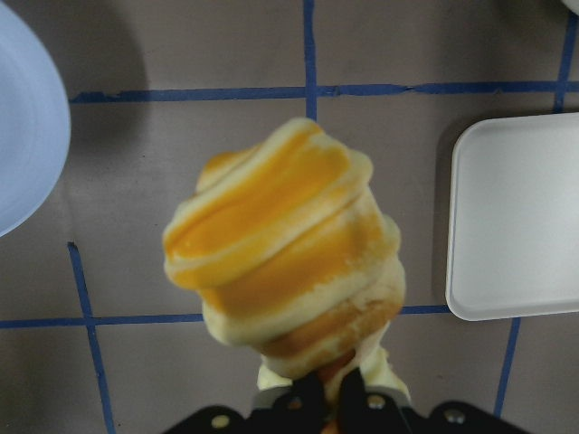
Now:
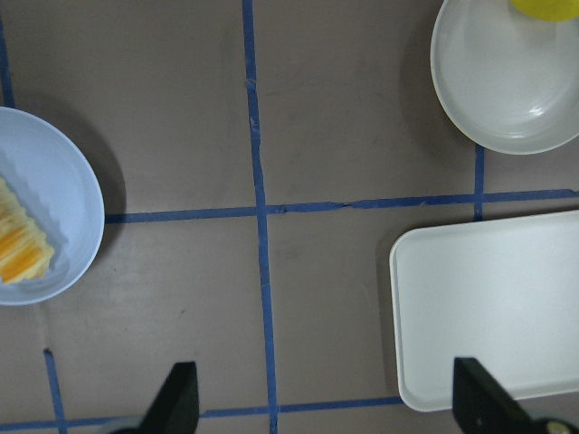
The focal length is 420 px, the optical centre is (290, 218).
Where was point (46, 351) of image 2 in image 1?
[71, 245]
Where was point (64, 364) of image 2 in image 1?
[91, 259]
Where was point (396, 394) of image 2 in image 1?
[442, 302]
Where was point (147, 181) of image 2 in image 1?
[181, 51]
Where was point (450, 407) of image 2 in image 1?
[497, 318]
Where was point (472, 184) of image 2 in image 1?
[557, 69]
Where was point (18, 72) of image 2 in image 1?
out of view
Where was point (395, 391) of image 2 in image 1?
[442, 298]
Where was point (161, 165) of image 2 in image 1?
[197, 30]
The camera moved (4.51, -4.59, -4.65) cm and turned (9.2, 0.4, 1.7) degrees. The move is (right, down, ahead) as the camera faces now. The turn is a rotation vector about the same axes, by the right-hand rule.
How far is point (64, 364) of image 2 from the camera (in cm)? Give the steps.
In image 1: (91, 259)
Lens distortion: small
With the camera's turn undone = (91, 259) rotated by (-9.2, -0.4, -1.7) degrees = (84, 335)
Shift in y = 335 − 364 = -29 px
Pixels from centre = 335 − 218 = 117 px
Depth = (focal length × move down − pixels from centre × move ahead) / shift = (420 × (-4.59) − 117 × (-4.65)) / (-29) = (-1927.8 − (-544.05)) / (-29) = -1383.75 / (-29) = 47.7 cm
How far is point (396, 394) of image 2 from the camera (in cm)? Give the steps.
In image 1: (442, 302)
Lens distortion: small
With the camera's turn undone = (442, 302) rotated by (-9.2, -0.4, -1.7) degrees = (449, 370)
Shift in x = 449 − 396 = 53 px
Pixels from centre = 449 − 290 = 159 px
Depth = (focal length × move right − pixels from centre × move ahead) / shift = (420 × 4.51 − 159 × (-4.65)) / 53 = (1894.2 − (-739.35)) / 53 = 2633.55 / 53 = 49.7 cm
